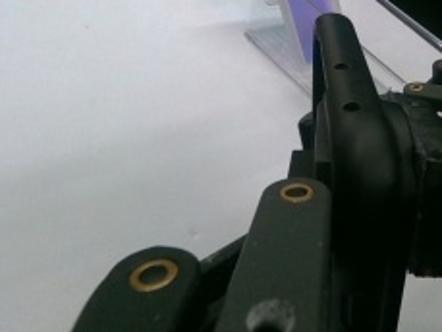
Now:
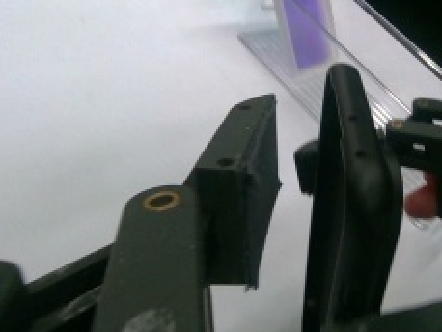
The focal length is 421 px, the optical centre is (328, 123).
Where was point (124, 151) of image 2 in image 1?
[128, 154]
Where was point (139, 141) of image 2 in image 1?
[143, 143]
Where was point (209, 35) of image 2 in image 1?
[214, 34]
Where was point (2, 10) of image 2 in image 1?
[6, 21]
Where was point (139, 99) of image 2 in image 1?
[143, 101]
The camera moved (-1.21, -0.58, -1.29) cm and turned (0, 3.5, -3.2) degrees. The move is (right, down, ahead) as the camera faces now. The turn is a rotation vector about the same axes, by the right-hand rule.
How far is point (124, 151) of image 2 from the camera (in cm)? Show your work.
In image 1: (128, 154)
Lens distortion: small
Corrected for the turn = (128, 154) rotated by (0, -3.5, 3.2) degrees = (94, 143)
Parallax in x = 94 - 124 = -30 px
Pixels from centre = 94 - 328 = -234 px
Depth = (focal length × move right - pixels from centre × move ahead) / parallax = (421 × (-1.21) - (-234) × (-1.29)) / (-30) = (-509.41 - 301.86) / (-30) = -811.27 / (-30) = 27.0 cm
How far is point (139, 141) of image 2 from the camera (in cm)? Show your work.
In image 1: (143, 143)
Lens distortion: small
Corrected for the turn = (143, 143) rotated by (0, -3.5, 3.2) degrees = (111, 132)
Parallax in x = 111 - 139 = -28 px
Pixels from centre = 111 - 328 = -217 px
Depth = (focal length × move right - pixels from centre × move ahead) / parallax = (421 × (-1.21) - (-217) × (-1.29)) / (-28) = (-509.41 - 279.93) / (-28) = -789.34 / (-28) = 28.2 cm
